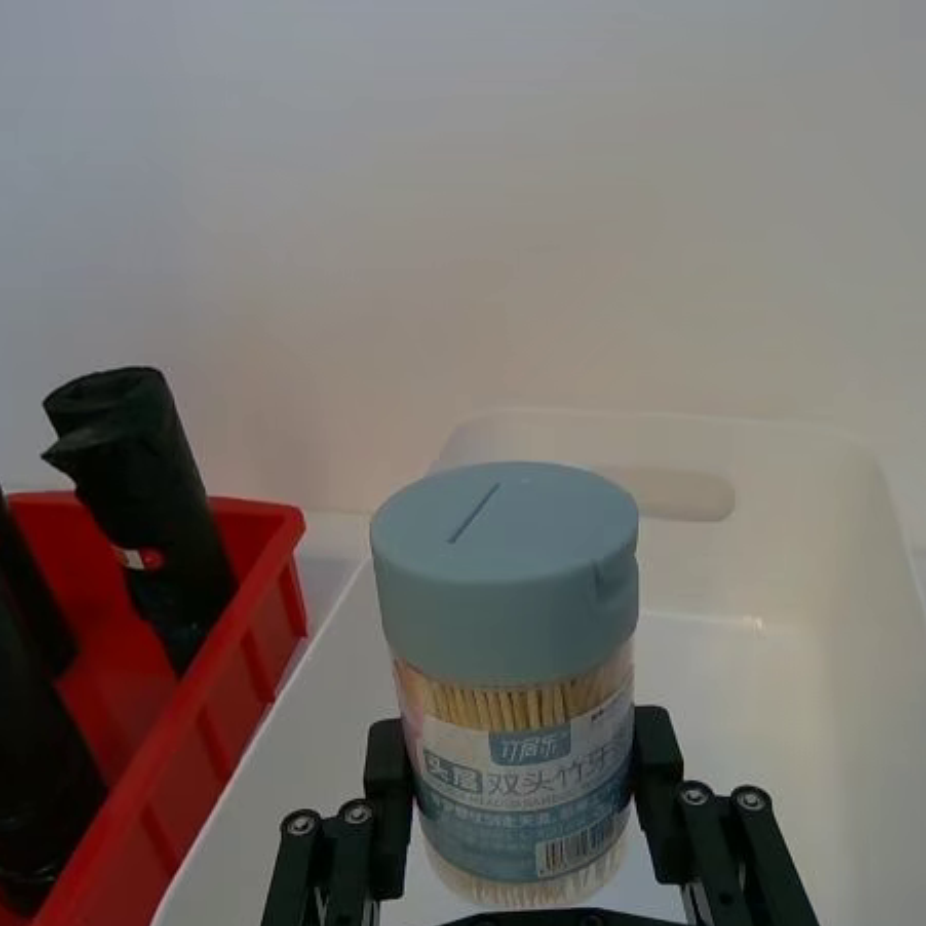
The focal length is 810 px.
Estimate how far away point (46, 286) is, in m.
0.476
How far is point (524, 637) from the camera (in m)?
0.121
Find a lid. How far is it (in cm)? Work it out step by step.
Location: (502, 559)
Edge pixels: (376, 573), (637, 573)
Size in pixels = 637 - 376 = 261 px
Physical size ≈ 4.2 cm
Distance = focal length * physical size / size in pixels = 810 * 4.2 / 261 = 13.0 cm
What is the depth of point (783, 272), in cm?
39.8
